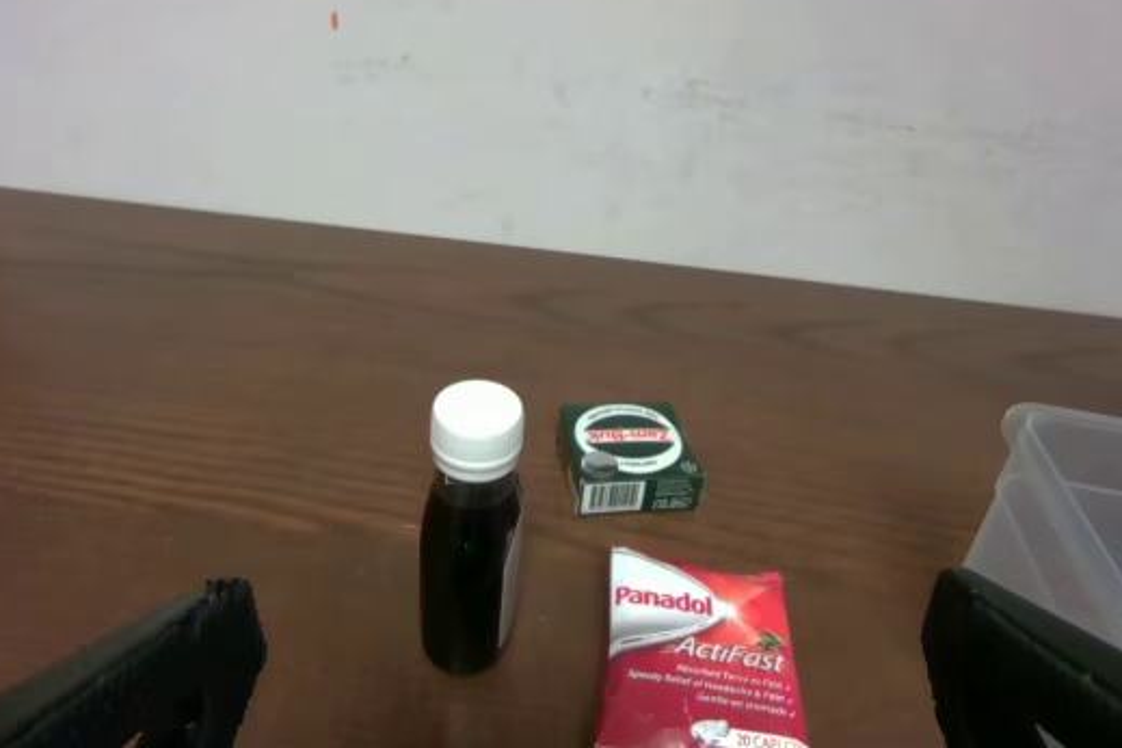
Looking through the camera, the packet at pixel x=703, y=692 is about 234 millimetres away.
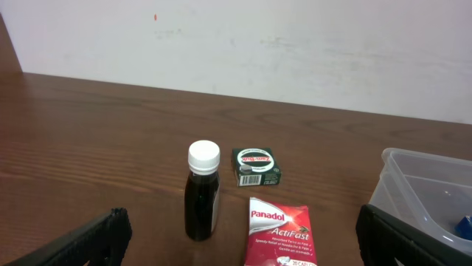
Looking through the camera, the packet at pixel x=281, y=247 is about 234 millimetres away.
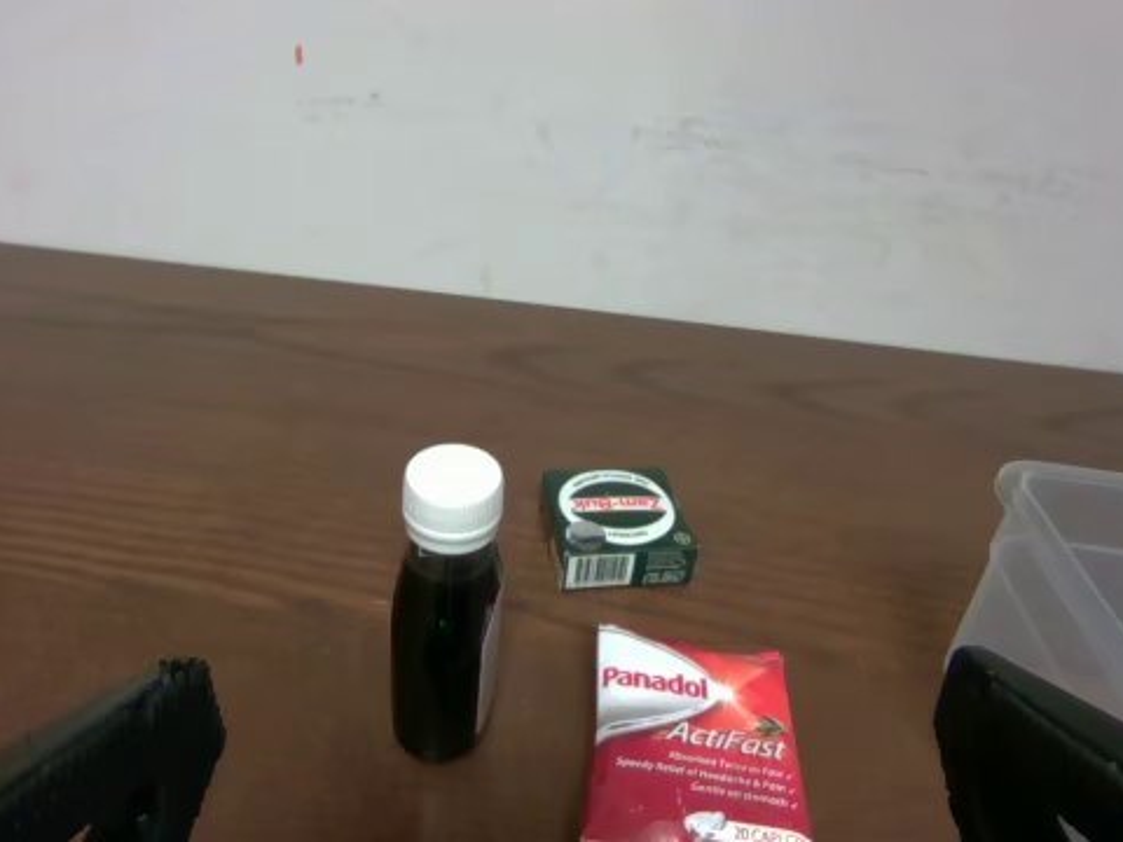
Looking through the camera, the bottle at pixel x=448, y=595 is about 229 millimetres away.
